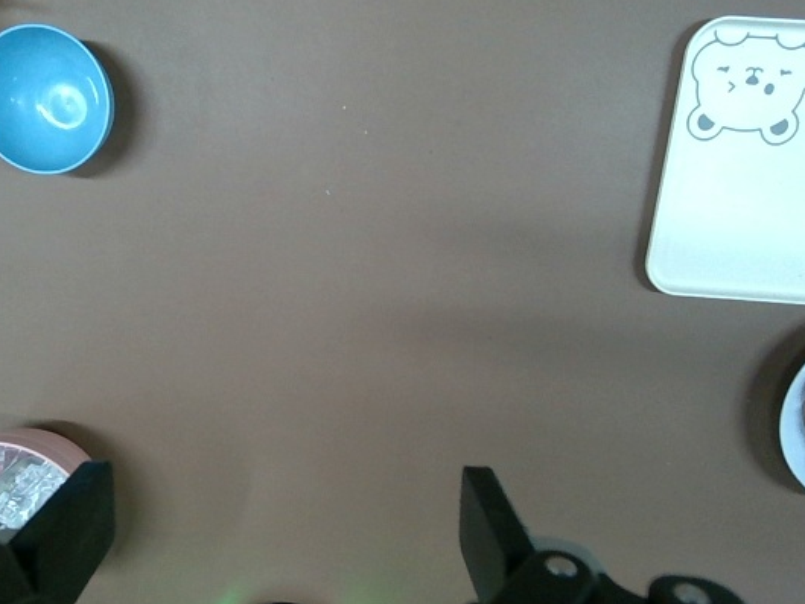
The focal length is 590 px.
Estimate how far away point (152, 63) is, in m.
0.588
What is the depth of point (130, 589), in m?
0.723
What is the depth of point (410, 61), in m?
0.575
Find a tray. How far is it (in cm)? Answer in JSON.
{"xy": [728, 238], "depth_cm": 59.1}
